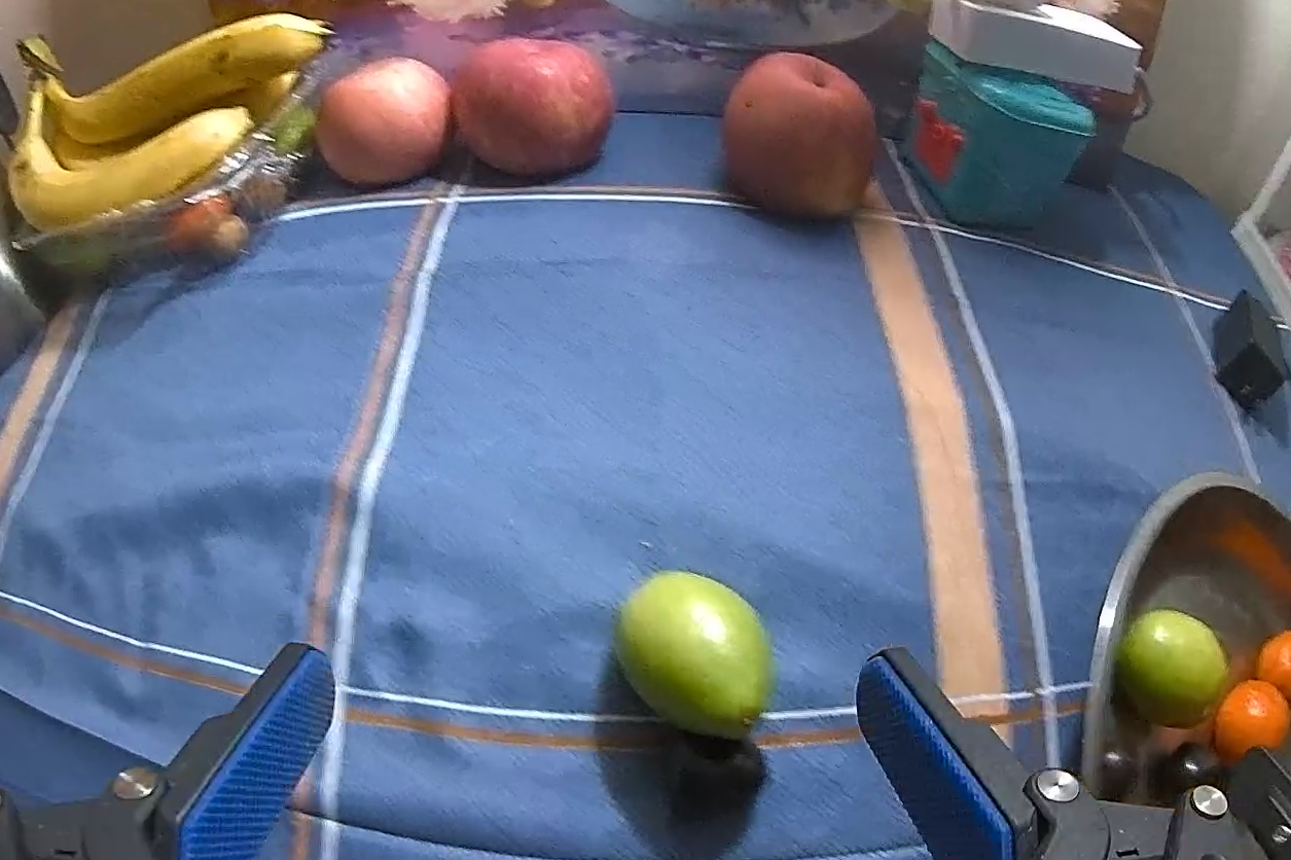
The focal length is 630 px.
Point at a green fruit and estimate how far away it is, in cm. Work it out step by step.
Position in the image: (690, 641)
Endpoints: (663, 716), (727, 588)
Apparent size = √((727 − 663)² + (716 − 588)²) = 143 px
True size ≈ 3.6 cm
Distance from the camera = focal length × true size / apparent size = 630 × 3.6 / 143 = 15.9 cm
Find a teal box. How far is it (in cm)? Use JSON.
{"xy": [993, 140], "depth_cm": 22.8}
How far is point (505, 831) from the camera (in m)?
0.157
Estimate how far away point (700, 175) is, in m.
0.286
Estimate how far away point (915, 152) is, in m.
0.287
